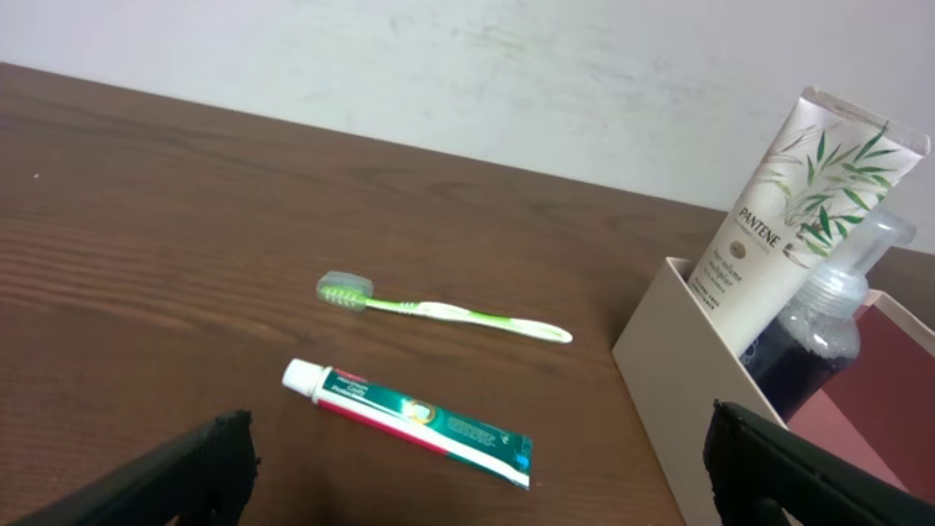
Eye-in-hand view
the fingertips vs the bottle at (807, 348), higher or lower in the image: lower
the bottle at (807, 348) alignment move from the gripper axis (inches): right by 7; down by 3
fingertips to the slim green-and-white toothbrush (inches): 10
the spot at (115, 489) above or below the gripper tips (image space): below
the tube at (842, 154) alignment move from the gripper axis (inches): right by 7; up by 1
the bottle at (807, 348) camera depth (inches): 10
